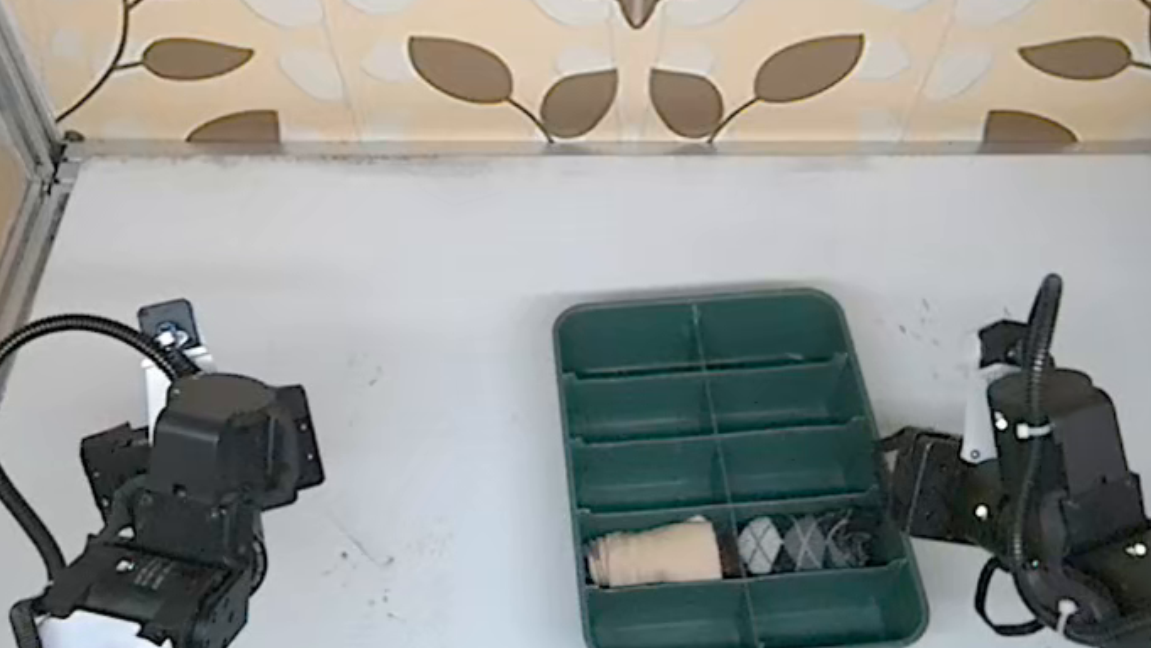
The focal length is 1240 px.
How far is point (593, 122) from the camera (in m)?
1.248
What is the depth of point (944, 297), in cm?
110.5
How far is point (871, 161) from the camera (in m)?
1.223
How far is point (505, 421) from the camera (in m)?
1.036
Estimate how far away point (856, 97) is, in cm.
121.1
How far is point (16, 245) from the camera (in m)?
1.214
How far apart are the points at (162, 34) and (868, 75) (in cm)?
66.3
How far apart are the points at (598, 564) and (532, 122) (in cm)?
50.6
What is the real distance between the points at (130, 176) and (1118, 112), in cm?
97.6
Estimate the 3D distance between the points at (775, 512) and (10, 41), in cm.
82.2
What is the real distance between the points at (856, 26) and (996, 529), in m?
0.573
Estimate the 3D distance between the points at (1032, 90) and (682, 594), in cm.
63.9
